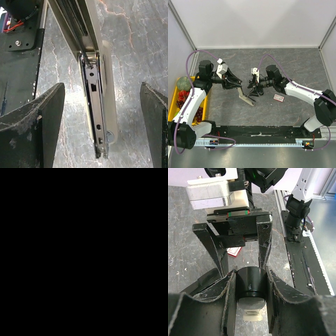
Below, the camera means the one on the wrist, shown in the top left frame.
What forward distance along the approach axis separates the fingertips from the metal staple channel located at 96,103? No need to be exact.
13 millimeters
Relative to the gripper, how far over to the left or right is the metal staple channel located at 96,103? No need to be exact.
6 millimeters to the left
